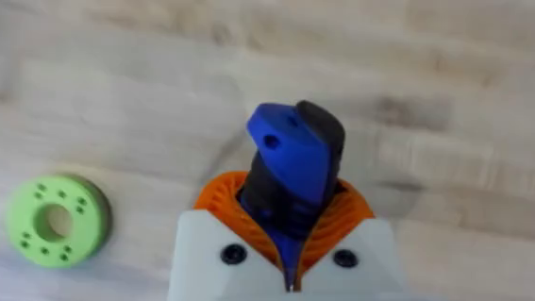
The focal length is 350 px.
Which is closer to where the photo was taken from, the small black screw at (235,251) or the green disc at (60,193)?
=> The small black screw is closest.
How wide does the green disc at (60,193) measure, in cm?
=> roughly 9.2 cm
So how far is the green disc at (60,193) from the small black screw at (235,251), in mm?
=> Close to 273 mm.
